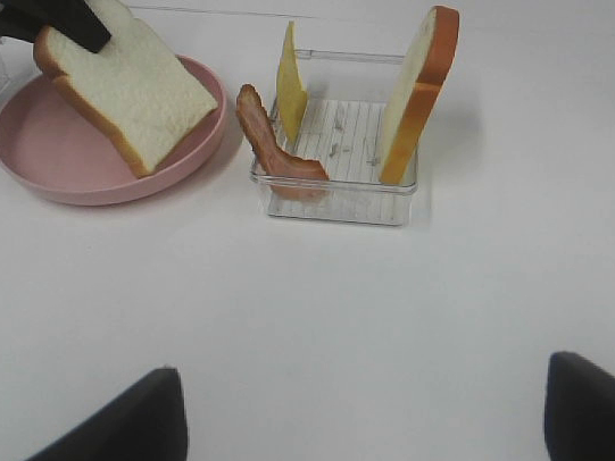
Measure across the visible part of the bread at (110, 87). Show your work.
Real span ~ 9.8 cm
Edges: (81, 115), (162, 41)
Span in the image = sqrt((162 - 81)**2 + (115 - 41)**2) = 110 px
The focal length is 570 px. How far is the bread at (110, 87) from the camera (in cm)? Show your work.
Distance from the camera = focal length * real span / span in the image = 570 * 9.8 / 110 = 50.8 cm
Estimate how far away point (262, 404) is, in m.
0.38
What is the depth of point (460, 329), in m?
0.41
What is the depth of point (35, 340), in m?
0.41
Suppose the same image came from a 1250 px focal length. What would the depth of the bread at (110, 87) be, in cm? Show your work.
Distance from the camera = focal length * real span / span in the image = 1250 * 9.8 / 110 = 111.4 cm
